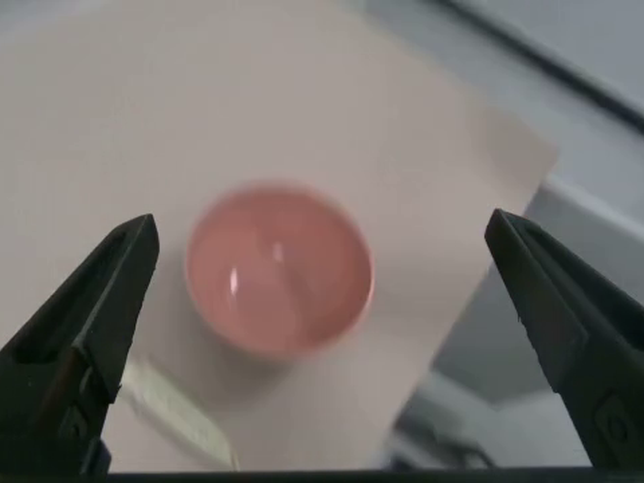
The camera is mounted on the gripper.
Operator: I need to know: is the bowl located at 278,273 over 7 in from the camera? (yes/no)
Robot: Yes.
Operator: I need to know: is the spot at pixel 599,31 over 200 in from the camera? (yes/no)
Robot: No.
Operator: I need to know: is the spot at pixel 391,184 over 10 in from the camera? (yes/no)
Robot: Yes.
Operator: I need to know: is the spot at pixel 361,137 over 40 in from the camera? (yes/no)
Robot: No.
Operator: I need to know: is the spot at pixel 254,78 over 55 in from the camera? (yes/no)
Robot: No.
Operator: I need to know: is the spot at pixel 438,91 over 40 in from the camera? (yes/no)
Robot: No.
